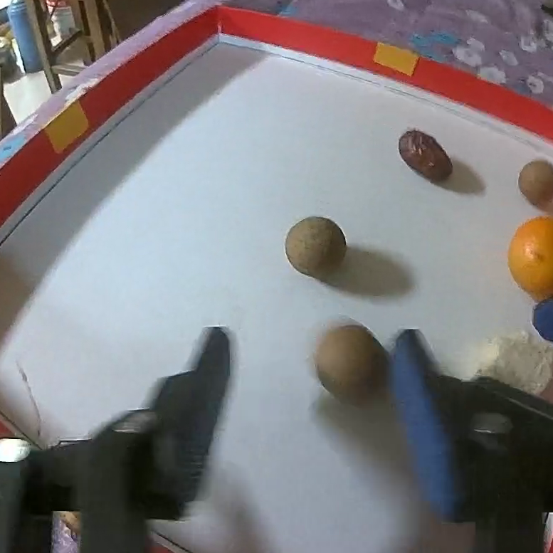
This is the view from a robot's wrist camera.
(1) To be horizontally centred in the wrist-camera photo, does the orange fruit located at (x=547, y=262) need to move right or left?
Solution: left
(2) Which side is the round brown fruit located at (x=349, y=358) on compared to the red-rimmed white tray located at (x=136, y=226) in the image, right or left?
Solution: right
(3) To put the round brown fruit located at (x=349, y=358) at the orange fruit located at (x=547, y=262), which way in the frame must it move? Answer with up or down.
Solution: up
(4) The round brown fruit located at (x=349, y=358) is the goal: which vertical direction on screen gets the red-rimmed white tray located at (x=136, y=226) there?
Solution: down
(5) From this view, does the round brown fruit located at (x=349, y=358) appear wider than 10 millimetres? True or false?
Solution: True
